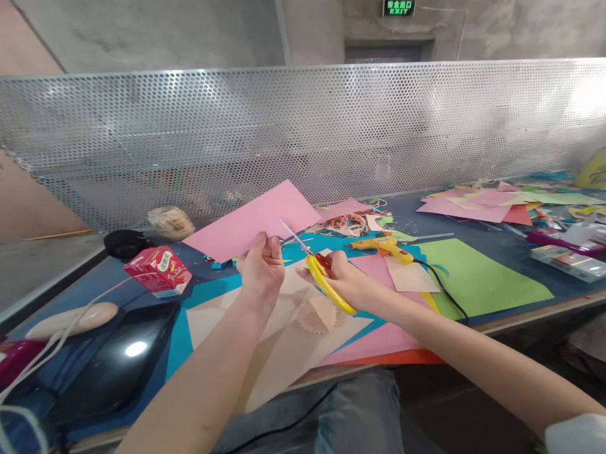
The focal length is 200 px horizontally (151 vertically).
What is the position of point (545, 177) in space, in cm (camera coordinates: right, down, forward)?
(103.2, -27.9, 73.5)

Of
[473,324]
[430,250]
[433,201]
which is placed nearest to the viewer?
[473,324]

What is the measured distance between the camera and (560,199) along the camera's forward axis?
56.0 cm

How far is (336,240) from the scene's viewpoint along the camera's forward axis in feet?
1.636

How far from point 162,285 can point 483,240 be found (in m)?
0.673

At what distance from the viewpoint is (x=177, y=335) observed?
319 millimetres

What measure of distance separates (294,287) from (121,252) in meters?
0.456

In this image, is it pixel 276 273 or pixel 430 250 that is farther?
pixel 430 250

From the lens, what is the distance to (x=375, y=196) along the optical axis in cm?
75.3

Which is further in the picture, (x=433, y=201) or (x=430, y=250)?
(x=433, y=201)

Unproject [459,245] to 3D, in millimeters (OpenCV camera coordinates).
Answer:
(356, 54, 418)

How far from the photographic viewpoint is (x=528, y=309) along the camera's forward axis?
0.859ft

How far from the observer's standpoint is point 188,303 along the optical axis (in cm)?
38.0

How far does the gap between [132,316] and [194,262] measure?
0.165 meters

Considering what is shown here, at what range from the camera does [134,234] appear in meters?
0.592

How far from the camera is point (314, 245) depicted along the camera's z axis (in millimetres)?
489

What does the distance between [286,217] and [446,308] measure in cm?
30.2

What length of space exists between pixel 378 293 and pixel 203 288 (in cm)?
34.5

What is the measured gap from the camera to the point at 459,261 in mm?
367

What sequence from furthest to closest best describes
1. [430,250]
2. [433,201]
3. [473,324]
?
[433,201] > [430,250] > [473,324]

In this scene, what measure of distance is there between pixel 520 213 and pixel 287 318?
0.694 m

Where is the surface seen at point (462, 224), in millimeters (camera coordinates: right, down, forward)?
(430, -9, 494)

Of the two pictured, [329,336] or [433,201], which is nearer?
[329,336]
